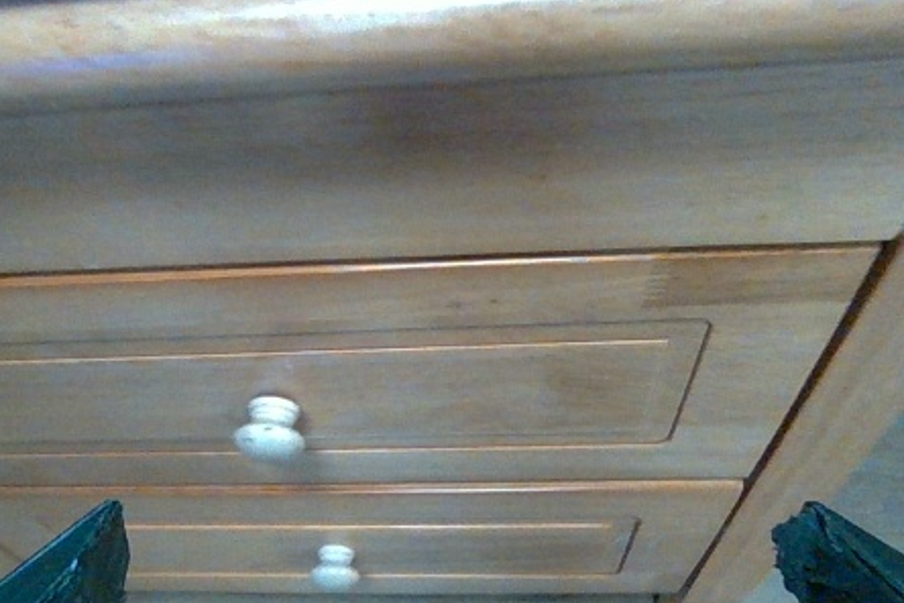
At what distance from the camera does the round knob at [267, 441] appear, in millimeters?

It's about 273 mm away.

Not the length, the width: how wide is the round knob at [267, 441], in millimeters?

It's about 18 mm across.

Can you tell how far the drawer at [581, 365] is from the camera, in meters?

Around 0.261 m.

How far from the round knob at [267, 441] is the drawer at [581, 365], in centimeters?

Close to 10.6 cm.

